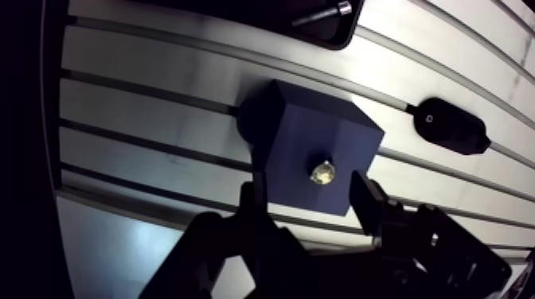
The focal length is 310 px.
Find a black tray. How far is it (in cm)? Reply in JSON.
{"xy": [342, 33], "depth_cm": 22.1}
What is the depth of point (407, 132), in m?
0.278
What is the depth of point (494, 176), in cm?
31.1
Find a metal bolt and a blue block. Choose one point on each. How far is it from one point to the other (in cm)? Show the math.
Metal bolt: pixel (322, 171), depth ≈ 20.0 cm
Blue block: pixel (287, 135), depth ≈ 19.7 cm
Offset across the image ≈ 3.4 cm
Depth offset = 20.0 − 19.7 = 0.3 cm
Straight-line distance = √(offset across the image² + depth offset²) = √(3.4² + 0.3²) = 3.4 cm
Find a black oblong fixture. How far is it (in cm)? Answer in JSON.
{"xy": [451, 126], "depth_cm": 25.6}
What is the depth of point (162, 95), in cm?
25.8
